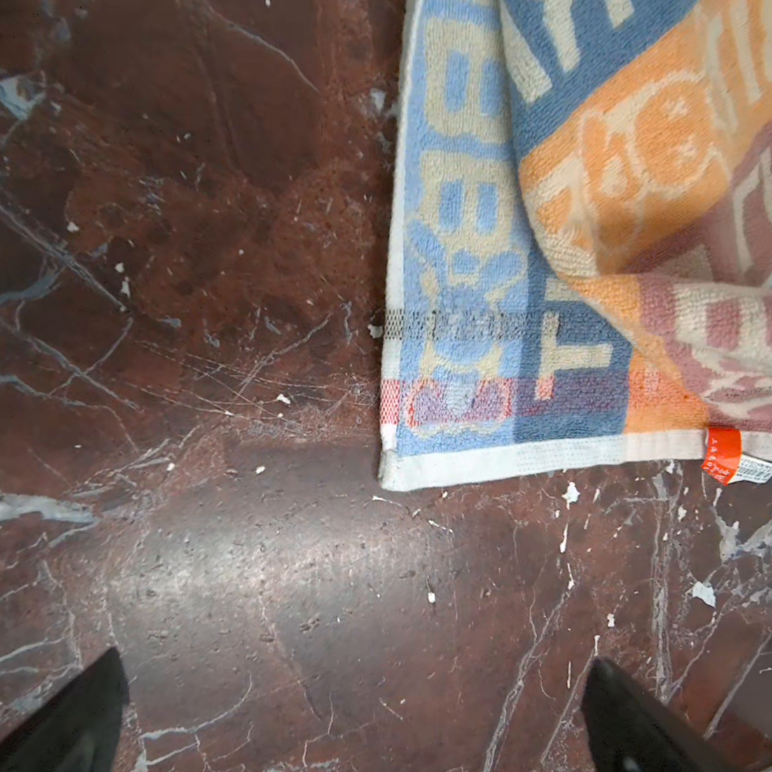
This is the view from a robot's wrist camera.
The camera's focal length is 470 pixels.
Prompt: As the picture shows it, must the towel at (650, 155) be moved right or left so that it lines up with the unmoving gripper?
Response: left

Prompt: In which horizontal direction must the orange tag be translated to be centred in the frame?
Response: left

